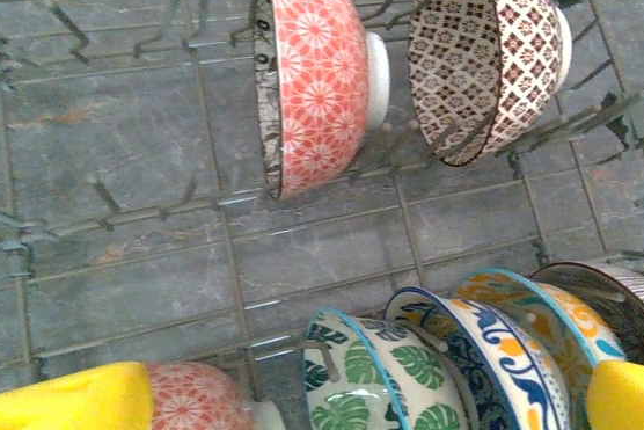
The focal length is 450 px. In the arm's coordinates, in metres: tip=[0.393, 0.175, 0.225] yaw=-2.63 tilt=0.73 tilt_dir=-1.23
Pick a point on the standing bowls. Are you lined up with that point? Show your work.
Standing bowls: pixel (319, 66)
Going straight down, the gripper lands at: (325, 352)
Gap right in the image ~ -0.011 m
Gap up in the image ~ 0.111 m
Image right, in the arm's axes = (cos(yaw), sin(yaw)) = (cos(-2.63), sin(-2.63)) = (-0.872, -0.490)
Image up, in the arm's axes = (-sin(yaw), cos(yaw)) = (0.490, -0.872)
Move = gap right * image right + gap up * image up = -0.011 * (-0.872, -0.490) + 0.111 * (0.490, -0.872) = (0.064, -0.091) m
Target = tip + move = (0.393, 0.175) + (0.064, -0.091) = (0.457, 0.084) m
Length of the move = sqrt(0.064**2 + (-0.091)**2) = 0.111 m
Lined up (within 0.02 m)? 0.111 >= 0.02, so no
